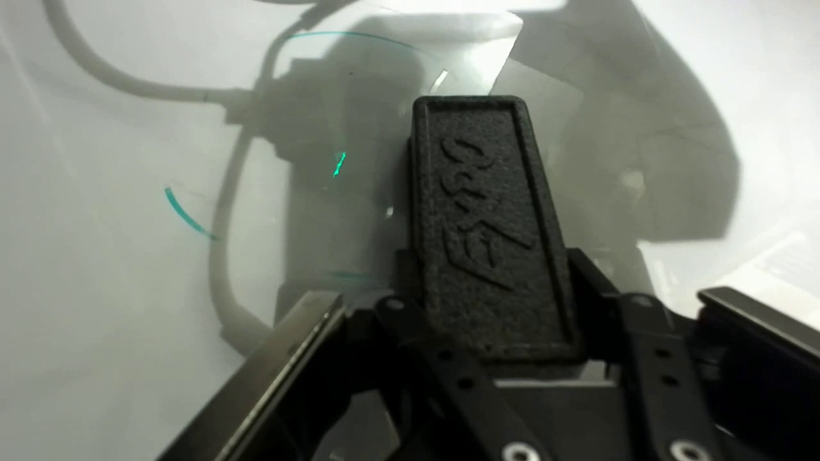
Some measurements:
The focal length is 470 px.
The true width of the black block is 5 cm.
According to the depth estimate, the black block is 16 cm from the camera.
